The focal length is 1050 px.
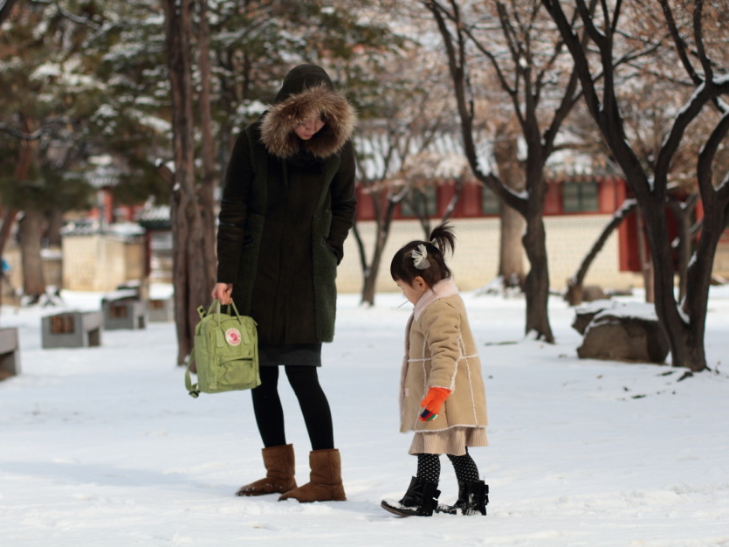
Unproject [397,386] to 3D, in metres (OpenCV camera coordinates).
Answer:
(0.31, 1.07, 9.94)

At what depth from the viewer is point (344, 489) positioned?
4.97m

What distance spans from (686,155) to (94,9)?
15781 millimetres

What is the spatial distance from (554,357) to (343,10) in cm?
758

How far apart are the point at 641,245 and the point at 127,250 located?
22380 millimetres

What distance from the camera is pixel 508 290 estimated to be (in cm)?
3191

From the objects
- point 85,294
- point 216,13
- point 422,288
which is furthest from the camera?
point 85,294

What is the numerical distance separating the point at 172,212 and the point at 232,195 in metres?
7.64

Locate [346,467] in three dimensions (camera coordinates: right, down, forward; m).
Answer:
(-0.10, 1.06, 5.74)

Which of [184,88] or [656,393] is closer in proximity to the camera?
[656,393]

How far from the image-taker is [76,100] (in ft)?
83.7

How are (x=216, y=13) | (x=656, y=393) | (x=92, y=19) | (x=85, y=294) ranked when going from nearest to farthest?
(x=656, y=393)
(x=216, y=13)
(x=92, y=19)
(x=85, y=294)

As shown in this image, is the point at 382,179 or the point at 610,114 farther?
the point at 382,179

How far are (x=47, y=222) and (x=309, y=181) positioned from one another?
4487 centimetres

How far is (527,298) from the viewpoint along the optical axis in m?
14.7

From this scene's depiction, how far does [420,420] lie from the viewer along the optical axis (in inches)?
170

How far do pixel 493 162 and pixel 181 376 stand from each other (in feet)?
85.9

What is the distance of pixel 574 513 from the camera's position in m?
4.35

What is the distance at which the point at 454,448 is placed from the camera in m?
4.32

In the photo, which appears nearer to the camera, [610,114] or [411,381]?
[411,381]

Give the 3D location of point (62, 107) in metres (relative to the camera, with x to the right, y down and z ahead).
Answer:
(-7.56, -4.14, 26.35)

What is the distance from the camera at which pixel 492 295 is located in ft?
105

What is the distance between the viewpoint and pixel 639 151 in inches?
975
